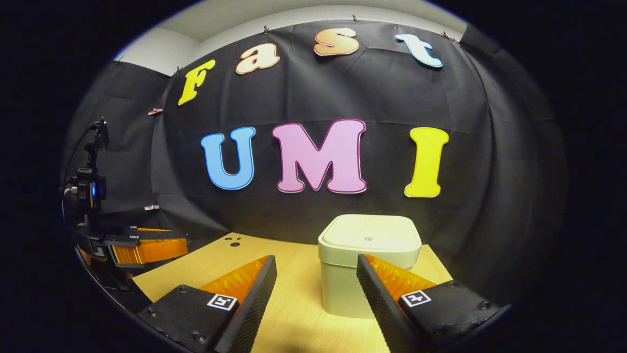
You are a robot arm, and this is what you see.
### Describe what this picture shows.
A fisheye view past two black and orange gripper fingers shows a pale green lidded container on a wooden table, in front of a black curtain with colorful letters spelling "Fast UMI".

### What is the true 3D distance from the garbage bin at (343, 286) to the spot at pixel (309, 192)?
18.0 inches

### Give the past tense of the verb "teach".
Taught

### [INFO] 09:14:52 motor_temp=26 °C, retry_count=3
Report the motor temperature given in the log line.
The motor temperature is 26 °C.

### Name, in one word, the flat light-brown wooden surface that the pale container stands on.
Table

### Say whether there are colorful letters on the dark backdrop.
Yes, there are.

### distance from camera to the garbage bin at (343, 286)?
10.7 inches

